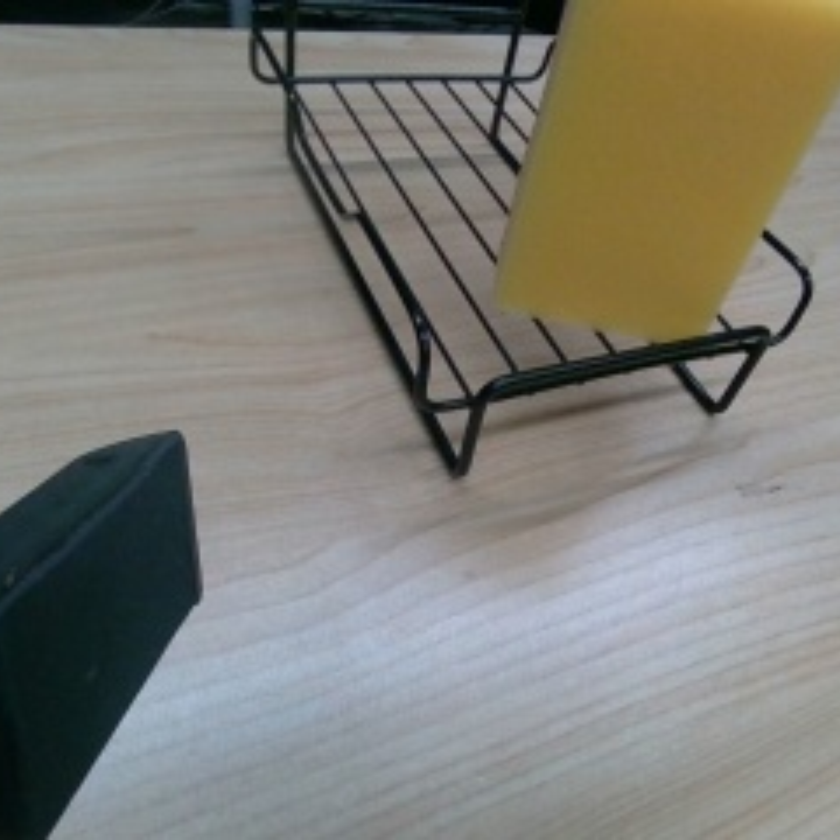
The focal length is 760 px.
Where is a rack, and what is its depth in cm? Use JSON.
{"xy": [407, 141], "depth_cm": 37.0}
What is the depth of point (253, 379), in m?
0.251
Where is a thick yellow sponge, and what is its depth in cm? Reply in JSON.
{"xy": [694, 82], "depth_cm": 18.6}
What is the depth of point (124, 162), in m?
0.316
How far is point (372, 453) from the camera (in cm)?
24.0
